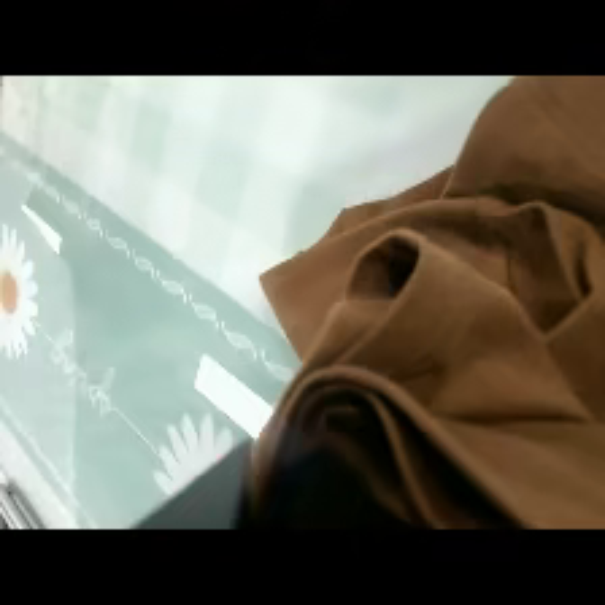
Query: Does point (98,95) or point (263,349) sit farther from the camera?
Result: point (98,95)
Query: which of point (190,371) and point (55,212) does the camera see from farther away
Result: point (55,212)
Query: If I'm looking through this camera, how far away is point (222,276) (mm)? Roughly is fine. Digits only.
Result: 358
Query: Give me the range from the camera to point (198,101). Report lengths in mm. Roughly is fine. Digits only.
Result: 356
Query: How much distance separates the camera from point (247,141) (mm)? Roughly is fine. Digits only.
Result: 330
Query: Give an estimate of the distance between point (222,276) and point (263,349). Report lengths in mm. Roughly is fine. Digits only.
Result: 51
